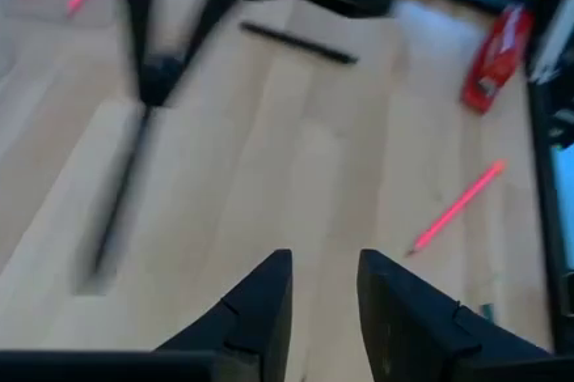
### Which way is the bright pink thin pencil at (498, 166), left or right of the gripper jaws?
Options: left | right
right

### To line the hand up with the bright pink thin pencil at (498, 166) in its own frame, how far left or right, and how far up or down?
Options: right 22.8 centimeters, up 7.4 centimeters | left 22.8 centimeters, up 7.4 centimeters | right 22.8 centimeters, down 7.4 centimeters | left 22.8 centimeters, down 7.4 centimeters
right 22.8 centimeters, down 7.4 centimeters

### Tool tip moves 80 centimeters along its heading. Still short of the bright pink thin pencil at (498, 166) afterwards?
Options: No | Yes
No

